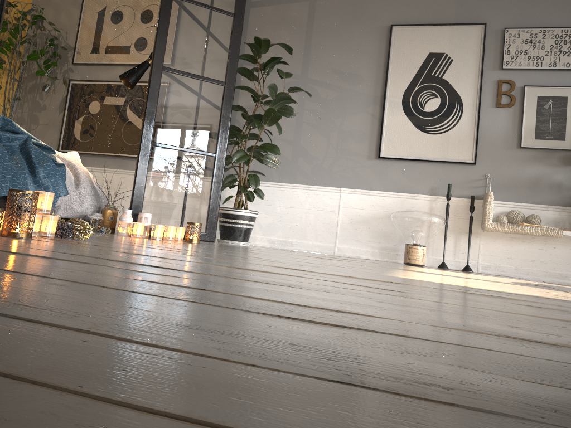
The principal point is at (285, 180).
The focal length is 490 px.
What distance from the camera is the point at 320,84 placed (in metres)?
4.62

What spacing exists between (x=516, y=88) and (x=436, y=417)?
4.25 meters

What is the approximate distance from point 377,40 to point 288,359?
4.34 m

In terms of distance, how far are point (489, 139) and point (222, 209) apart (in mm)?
2299

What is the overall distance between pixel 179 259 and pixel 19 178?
5.50 feet

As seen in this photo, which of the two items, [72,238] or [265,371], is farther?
[72,238]

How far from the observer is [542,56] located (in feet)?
13.4

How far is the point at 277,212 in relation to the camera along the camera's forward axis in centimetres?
456

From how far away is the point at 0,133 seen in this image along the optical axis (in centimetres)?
307

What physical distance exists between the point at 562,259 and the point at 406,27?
234 cm

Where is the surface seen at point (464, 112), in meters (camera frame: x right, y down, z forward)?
(1.52, -0.57, 4.19)

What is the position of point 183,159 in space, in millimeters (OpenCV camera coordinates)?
(-746, -155, 3596)

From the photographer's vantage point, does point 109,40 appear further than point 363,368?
Yes

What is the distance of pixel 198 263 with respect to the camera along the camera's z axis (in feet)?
5.54

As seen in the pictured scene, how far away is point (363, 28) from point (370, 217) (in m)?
1.75

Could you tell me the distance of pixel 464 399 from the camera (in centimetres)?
46

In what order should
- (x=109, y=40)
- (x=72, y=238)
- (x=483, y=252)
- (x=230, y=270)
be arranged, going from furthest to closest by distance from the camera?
(x=109, y=40) → (x=483, y=252) → (x=72, y=238) → (x=230, y=270)

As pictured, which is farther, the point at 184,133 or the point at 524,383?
the point at 184,133

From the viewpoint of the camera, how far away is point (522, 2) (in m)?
4.21

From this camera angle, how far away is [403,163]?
14.1 feet

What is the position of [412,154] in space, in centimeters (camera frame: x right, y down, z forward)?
(110, -23, 427)

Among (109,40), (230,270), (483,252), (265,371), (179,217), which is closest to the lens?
(265,371)

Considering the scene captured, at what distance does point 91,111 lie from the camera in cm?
528
